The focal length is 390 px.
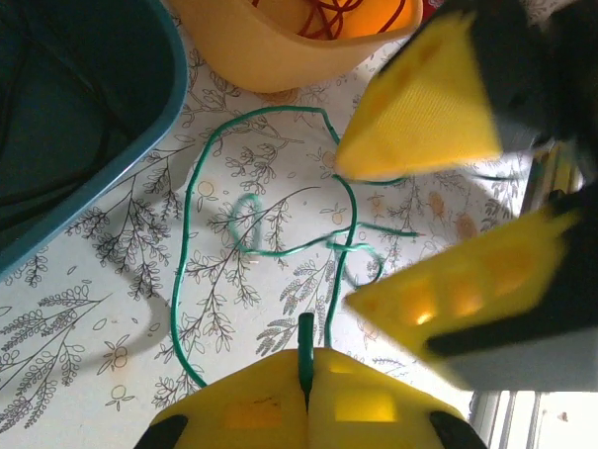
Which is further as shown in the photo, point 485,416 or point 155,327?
point 485,416

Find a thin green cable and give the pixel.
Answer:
(180, 276)

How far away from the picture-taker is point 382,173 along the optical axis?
6.14 inches

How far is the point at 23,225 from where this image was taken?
16.3 cm

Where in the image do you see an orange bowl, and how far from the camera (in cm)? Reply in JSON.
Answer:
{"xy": [268, 61], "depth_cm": 20.7}

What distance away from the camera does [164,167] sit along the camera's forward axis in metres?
0.206

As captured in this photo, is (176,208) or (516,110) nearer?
(516,110)

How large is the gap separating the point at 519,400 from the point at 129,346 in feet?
0.969

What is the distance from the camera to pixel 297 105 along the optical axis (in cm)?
26.7

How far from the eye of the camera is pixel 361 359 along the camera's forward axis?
235 millimetres

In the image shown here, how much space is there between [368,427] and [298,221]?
0.604ft

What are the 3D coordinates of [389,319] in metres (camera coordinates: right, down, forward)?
(0.023, 0.024, 0.097)

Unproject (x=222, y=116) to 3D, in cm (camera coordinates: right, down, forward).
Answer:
(-4.6, -6.5, 23.4)

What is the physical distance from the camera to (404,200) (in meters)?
0.297

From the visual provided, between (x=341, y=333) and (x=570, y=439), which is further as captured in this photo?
(x=570, y=439)

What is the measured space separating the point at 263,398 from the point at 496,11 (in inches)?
4.63

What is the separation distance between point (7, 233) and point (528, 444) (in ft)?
1.205

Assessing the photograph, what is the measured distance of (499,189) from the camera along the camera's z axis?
37.2 cm

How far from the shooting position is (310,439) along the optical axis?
57 mm
